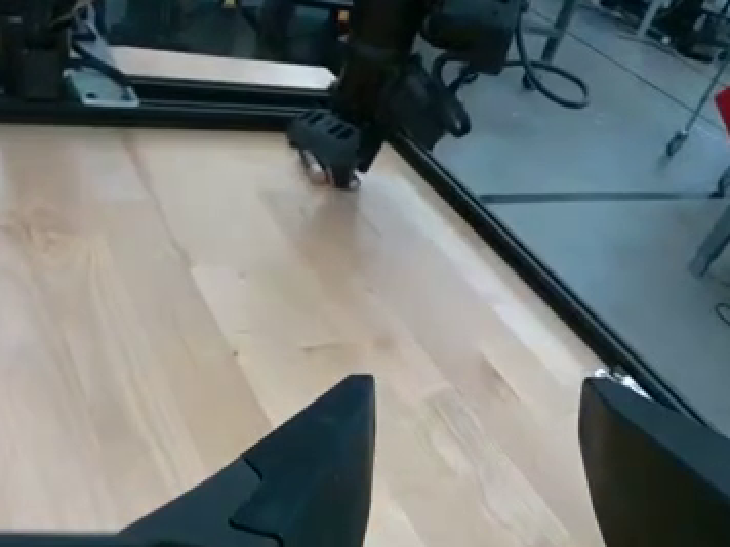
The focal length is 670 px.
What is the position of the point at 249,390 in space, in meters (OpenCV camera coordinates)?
(-0.072, 0.074, 0.424)

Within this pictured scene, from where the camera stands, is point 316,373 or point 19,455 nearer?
point 19,455

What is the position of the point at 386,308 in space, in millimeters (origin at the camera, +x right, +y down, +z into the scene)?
(19, 28, 530)

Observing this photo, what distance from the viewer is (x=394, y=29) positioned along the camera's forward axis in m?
0.54

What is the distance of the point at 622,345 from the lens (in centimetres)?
55.6

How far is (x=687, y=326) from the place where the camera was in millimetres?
2380

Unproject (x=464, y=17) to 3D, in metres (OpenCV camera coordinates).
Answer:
(0.080, -0.204, 0.524)

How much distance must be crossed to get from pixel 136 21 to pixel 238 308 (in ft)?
6.90

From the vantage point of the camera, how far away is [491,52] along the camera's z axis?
54.1 centimetres

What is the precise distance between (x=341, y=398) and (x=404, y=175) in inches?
25.80

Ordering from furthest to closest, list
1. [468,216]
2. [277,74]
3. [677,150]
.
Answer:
[677,150]
[277,74]
[468,216]

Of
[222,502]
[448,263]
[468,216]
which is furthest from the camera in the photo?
[468,216]

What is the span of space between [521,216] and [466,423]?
2368mm

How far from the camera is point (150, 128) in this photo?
0.65m

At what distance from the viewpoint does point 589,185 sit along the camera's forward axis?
3.22m

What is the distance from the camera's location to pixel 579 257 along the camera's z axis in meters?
2.58

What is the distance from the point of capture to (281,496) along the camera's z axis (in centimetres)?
6.5

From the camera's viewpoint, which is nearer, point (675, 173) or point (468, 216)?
point (468, 216)

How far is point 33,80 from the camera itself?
0.58m

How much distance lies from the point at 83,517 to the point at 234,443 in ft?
0.29

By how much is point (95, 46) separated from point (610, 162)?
10.865ft

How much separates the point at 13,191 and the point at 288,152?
265mm
